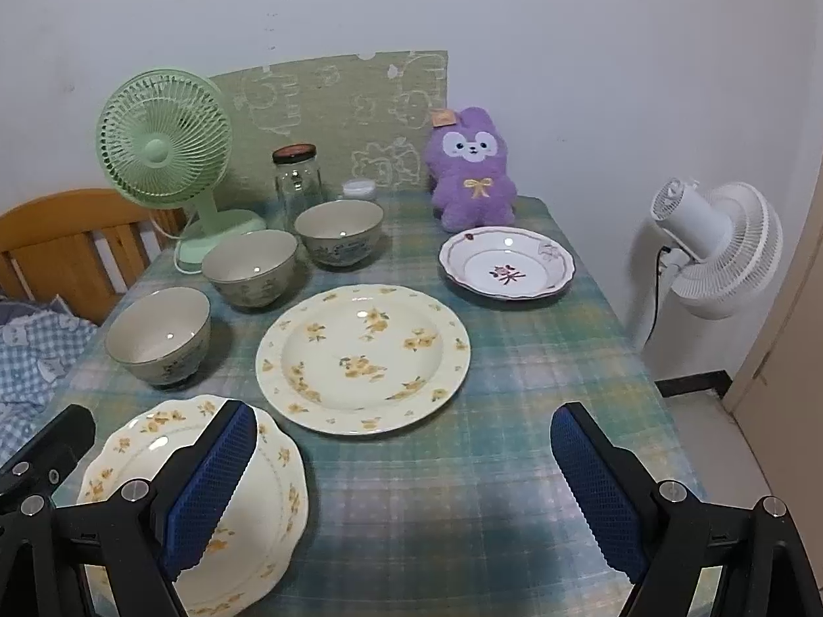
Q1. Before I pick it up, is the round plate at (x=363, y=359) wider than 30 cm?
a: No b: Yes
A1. a

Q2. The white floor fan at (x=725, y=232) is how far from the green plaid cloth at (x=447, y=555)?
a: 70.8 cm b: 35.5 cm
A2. a

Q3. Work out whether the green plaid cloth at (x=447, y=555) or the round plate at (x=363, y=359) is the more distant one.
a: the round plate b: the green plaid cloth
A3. a

